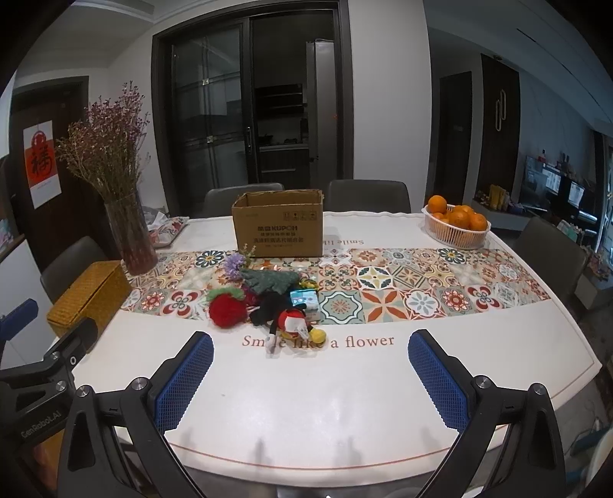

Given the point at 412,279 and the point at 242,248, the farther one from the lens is the point at 242,248.
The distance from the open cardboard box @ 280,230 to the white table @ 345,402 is 17.0 inches.
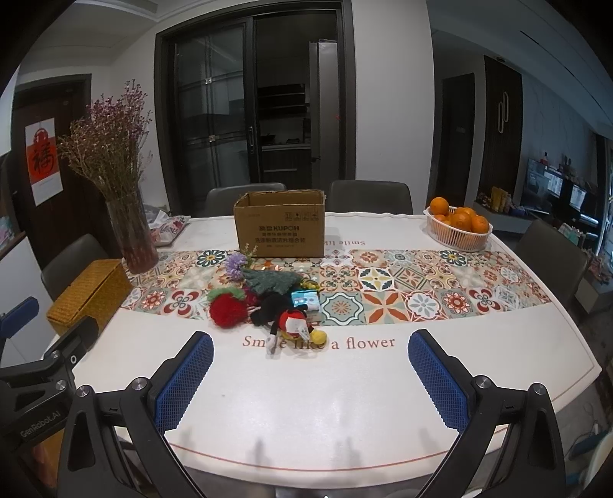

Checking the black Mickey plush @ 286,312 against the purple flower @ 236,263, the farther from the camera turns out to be the purple flower.
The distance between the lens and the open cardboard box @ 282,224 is 23.1 inches.
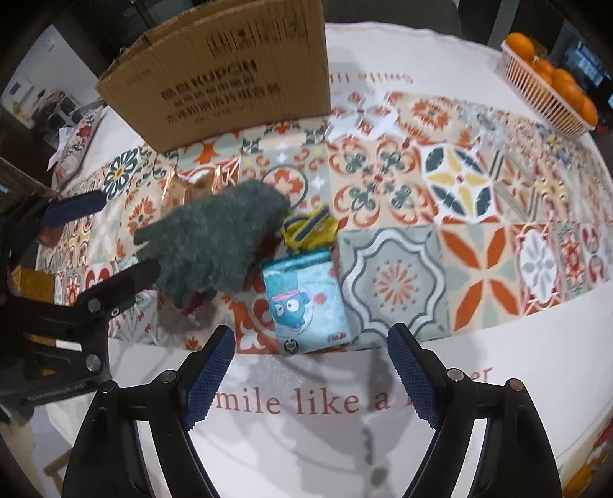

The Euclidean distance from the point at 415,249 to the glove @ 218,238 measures 6.2 inches.
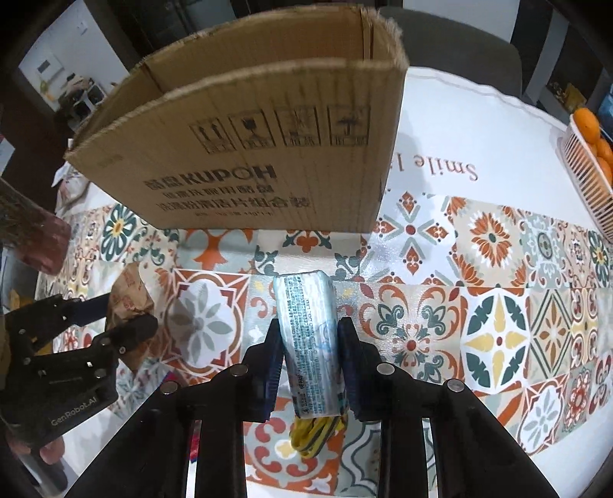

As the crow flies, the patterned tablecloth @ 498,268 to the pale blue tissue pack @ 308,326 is 7.6 inches.
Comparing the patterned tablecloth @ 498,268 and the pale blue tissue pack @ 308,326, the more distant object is the patterned tablecloth.
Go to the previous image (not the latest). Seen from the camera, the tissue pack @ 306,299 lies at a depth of 6.4 inches.
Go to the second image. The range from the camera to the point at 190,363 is 3.3 inches.
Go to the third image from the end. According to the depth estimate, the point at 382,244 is 27.5 inches from the camera.
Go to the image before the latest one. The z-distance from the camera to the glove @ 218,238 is 6.1 inches.
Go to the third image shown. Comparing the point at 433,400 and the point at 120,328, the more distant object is the point at 120,328.
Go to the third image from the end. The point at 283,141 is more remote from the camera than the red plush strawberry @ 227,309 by 121.6 inches.
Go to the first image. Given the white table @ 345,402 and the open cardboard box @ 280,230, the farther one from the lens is the open cardboard box.
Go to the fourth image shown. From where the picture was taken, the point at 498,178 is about 7.9 inches away.
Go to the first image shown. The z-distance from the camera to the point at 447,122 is 96.2 inches.
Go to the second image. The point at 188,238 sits 30.7 inches from the camera.
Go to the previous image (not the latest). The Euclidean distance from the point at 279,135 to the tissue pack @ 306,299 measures 7.2 inches.
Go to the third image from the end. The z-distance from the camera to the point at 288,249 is 24.7 inches.
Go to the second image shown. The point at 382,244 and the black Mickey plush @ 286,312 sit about 17.0 inches from each other.
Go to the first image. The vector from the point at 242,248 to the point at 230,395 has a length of 16.1 inches.
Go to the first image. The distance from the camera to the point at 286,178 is 139.0 inches.
